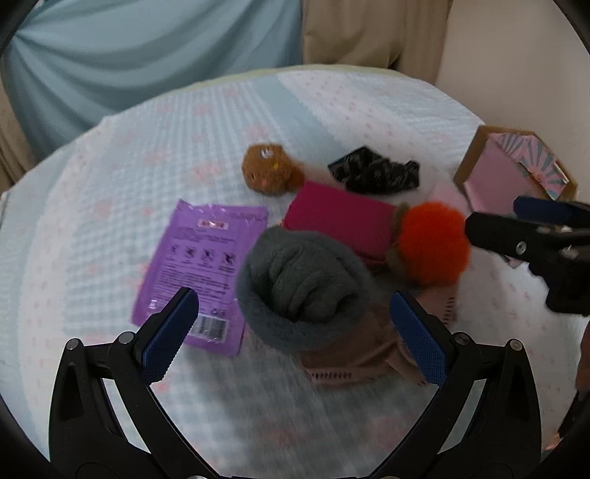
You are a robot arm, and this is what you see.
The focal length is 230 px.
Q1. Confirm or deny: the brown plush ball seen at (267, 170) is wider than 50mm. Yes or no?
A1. Yes

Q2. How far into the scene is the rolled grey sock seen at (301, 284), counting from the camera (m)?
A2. 0.131m

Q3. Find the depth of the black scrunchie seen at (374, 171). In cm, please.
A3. 24.2cm

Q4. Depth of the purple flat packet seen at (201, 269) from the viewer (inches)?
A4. 8.1in

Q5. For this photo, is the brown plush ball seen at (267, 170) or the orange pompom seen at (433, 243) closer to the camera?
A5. The orange pompom

